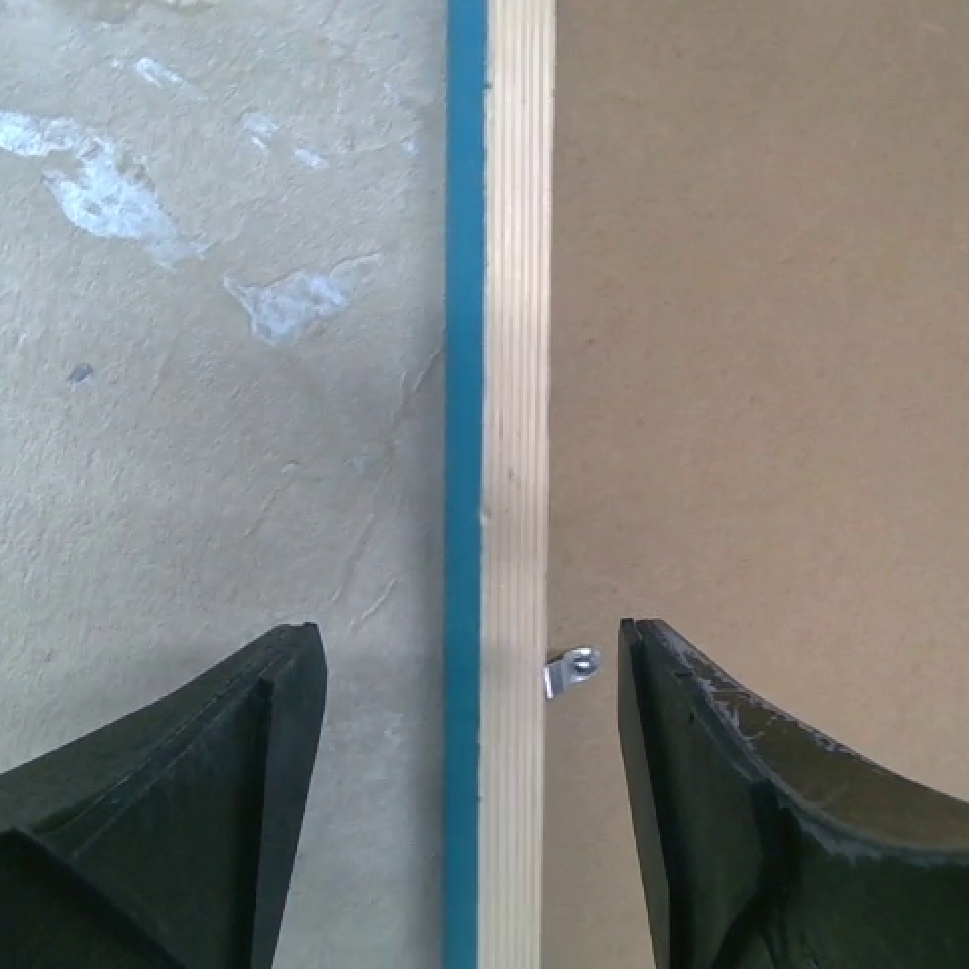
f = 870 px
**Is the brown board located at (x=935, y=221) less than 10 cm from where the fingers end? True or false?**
false

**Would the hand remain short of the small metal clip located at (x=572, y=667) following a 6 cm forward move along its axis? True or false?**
false

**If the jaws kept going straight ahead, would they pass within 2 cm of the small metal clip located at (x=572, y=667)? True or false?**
false

